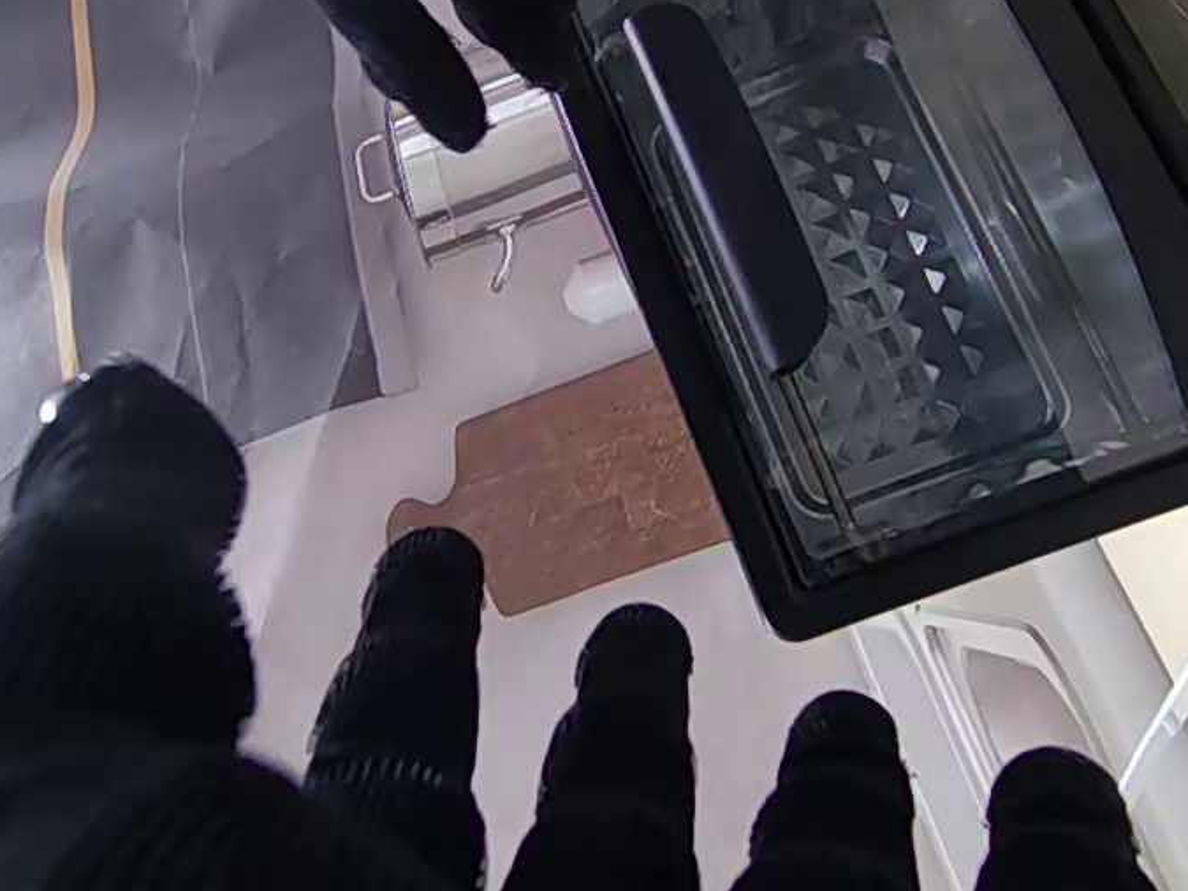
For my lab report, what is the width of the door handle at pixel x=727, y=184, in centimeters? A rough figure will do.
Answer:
3 centimeters
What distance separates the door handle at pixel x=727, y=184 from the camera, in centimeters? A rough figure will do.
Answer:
31 centimeters
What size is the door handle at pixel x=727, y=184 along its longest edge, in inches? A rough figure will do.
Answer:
5 inches
